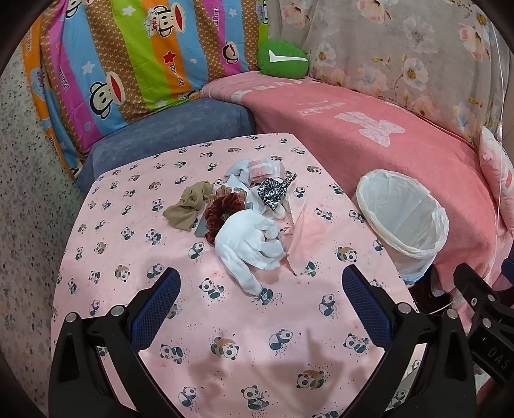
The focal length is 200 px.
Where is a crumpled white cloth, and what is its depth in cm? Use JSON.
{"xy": [251, 244], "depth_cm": 24.0}
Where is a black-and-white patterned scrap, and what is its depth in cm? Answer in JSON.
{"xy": [273, 195], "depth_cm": 31.2}
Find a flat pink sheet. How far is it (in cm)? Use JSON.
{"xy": [305, 231], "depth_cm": 32.3}
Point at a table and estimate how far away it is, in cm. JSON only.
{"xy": [128, 257], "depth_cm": 28.7}
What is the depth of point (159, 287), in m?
0.085
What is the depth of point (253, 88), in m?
0.837
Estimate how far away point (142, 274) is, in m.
0.269
